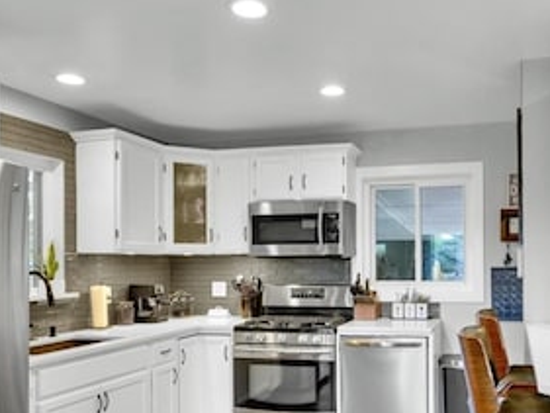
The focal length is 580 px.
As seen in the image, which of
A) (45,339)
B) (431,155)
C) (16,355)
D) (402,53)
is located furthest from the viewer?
(431,155)

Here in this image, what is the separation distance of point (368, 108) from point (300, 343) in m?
1.69

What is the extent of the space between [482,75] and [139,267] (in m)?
2.97

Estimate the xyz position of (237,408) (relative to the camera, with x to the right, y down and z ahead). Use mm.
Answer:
(-242, 1421, 4103)

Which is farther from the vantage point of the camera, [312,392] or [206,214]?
[206,214]

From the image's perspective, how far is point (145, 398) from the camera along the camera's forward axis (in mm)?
3704

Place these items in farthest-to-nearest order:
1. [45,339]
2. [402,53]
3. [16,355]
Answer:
[45,339], [402,53], [16,355]

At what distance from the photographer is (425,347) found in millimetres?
3684

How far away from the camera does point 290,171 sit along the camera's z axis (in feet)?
14.9

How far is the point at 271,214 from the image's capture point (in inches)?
178

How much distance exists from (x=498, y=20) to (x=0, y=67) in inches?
101

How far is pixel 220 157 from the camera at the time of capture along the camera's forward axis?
479 cm

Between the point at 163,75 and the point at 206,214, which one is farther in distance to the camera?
the point at 206,214

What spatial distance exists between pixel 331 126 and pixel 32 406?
2.81 metres

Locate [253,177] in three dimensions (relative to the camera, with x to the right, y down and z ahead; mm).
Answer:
(-141, -222, 4655)

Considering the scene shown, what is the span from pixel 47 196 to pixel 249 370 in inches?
69.6

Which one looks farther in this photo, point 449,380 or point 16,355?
point 449,380

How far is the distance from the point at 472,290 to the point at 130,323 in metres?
2.56

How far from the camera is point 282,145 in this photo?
193 inches

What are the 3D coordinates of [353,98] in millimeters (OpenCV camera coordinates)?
(527, -695, 3803)

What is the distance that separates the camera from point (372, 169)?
4.68 meters

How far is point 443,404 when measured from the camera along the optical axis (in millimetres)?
4039

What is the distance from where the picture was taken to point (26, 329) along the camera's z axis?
256 centimetres
